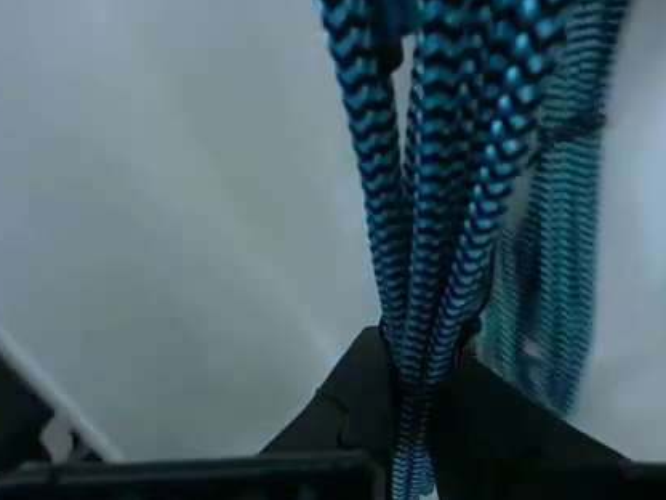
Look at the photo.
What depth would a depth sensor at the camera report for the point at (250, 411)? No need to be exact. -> 18 cm.
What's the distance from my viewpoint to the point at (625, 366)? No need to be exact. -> 14 cm.
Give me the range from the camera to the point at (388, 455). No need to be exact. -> 6 cm.
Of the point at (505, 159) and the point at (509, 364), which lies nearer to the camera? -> The point at (505, 159).
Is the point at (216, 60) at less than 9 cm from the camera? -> No.
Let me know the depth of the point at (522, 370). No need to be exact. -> 14 cm.
